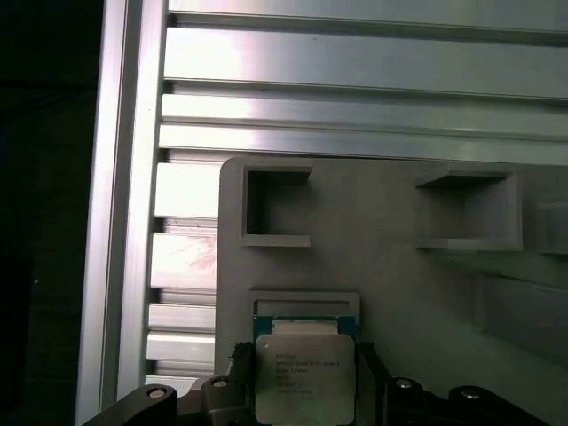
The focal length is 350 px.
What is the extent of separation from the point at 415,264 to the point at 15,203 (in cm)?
121.2

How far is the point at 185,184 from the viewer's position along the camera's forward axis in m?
0.200

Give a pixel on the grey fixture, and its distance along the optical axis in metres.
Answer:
[399, 265], 0.191 metres

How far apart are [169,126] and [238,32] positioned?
0.068 meters

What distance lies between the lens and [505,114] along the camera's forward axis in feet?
0.665

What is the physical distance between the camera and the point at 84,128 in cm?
103.9

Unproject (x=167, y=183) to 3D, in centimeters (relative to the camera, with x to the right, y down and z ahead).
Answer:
(-6.6, -2.0, 20.0)

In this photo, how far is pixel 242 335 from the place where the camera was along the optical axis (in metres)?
0.189

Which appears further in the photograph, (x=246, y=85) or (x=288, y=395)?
(x=246, y=85)

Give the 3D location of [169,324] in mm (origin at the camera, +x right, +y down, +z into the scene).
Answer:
(-64, 60, 198)

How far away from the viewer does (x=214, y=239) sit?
19.9cm

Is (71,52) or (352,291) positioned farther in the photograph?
(71,52)

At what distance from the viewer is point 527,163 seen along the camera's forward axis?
200 mm

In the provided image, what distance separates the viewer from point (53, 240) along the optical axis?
102.9cm

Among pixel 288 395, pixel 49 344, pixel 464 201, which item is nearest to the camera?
pixel 288 395

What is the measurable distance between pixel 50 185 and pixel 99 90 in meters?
1.021

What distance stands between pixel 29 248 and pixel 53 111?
1.356 ft

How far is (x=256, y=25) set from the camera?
205 mm
